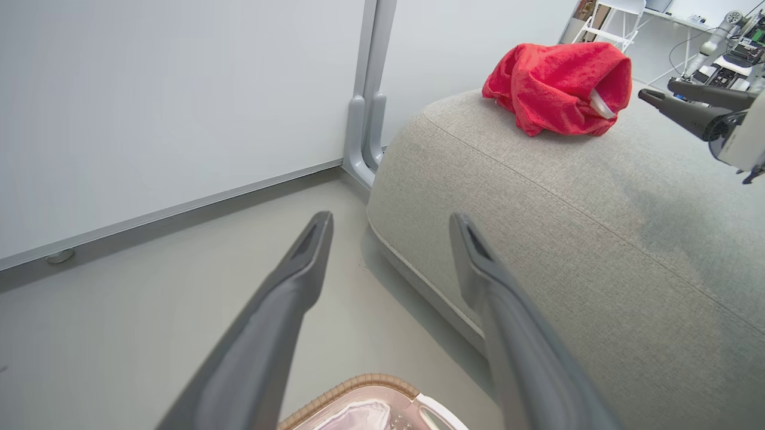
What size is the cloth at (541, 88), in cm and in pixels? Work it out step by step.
Real span ≈ 17.7 cm
Edges: (482, 89), (631, 88)
Span in the image = √((631 - 482)² + (89 - 88)²) = 149 px
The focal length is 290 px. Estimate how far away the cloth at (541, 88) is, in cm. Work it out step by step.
Distance = focal length · real span / span in the image = 290 · 17.7 / 149 = 34.4 cm
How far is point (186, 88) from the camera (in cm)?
43.6
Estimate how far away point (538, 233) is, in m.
0.33
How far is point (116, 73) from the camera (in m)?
0.37
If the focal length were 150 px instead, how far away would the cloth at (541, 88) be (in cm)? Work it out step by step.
Distance = focal length · real span / span in the image = 150 · 17.7 / 149 = 17.8 cm
